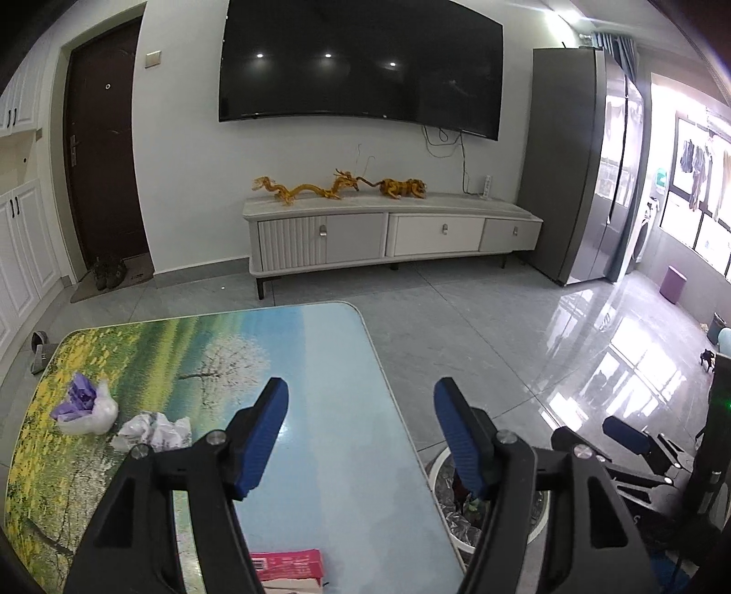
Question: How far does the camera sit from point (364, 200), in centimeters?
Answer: 123.4 centimeters

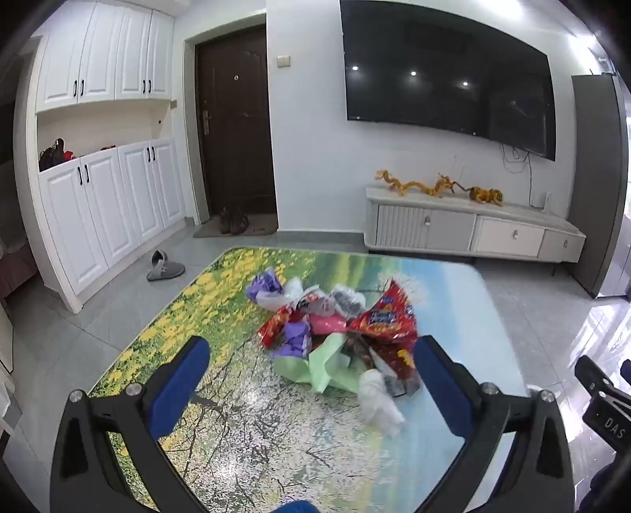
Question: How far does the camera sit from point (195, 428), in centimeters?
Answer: 17.6 centimeters

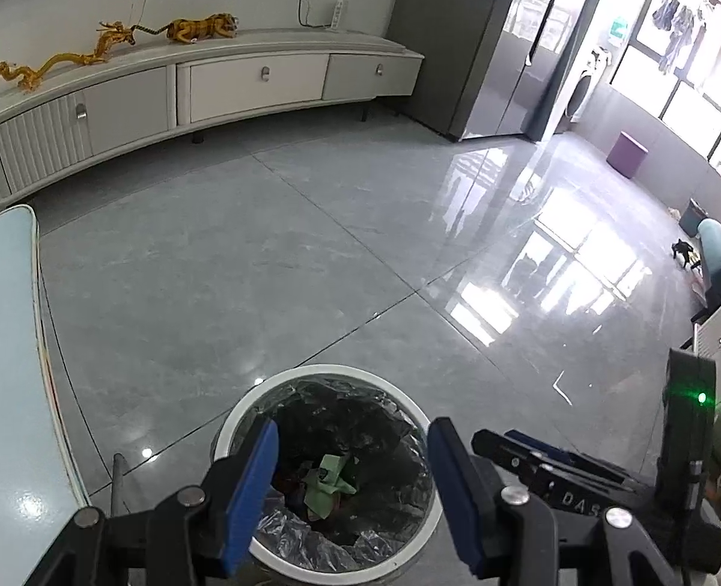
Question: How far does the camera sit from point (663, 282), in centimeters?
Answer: 147.5 centimeters

